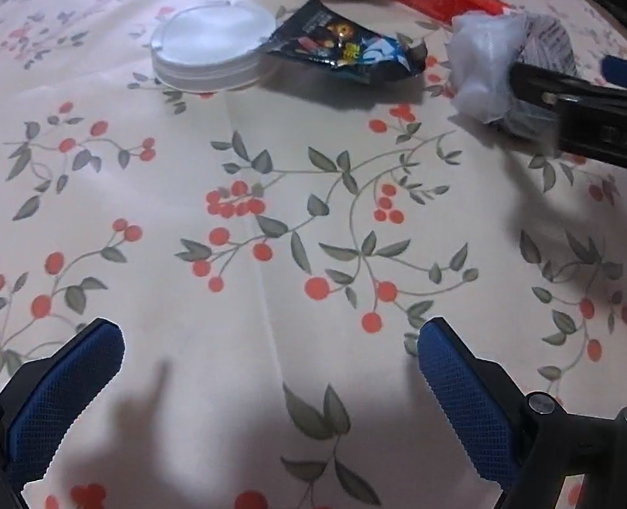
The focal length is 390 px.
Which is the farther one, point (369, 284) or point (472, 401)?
point (369, 284)

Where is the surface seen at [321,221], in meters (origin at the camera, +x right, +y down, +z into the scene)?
(0.004, -0.015, 0.172)

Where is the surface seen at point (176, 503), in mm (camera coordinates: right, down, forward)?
(-45, 92, 114)

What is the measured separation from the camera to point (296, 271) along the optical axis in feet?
0.527

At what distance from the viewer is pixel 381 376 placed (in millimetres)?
144

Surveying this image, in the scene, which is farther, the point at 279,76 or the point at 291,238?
the point at 279,76

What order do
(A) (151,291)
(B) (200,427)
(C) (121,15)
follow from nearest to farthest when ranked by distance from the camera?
(B) (200,427) → (A) (151,291) → (C) (121,15)

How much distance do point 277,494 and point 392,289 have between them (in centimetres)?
9.3

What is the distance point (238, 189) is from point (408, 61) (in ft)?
0.403

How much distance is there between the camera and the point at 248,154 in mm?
186

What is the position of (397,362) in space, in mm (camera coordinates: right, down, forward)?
(34, 42, 147)

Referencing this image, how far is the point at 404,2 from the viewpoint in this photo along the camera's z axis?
0.885 ft

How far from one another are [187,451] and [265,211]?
0.350 feet

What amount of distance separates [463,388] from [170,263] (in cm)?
12.3

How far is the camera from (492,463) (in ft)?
0.238

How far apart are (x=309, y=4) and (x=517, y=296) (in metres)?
0.211

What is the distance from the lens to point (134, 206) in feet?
0.552

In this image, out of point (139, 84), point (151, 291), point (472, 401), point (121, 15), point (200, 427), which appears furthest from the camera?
point (121, 15)

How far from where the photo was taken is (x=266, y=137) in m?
0.192

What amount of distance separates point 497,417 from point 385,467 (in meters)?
0.070

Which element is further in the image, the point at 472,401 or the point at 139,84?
the point at 139,84

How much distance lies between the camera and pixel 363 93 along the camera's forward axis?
214 millimetres

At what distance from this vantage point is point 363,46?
21.0 cm
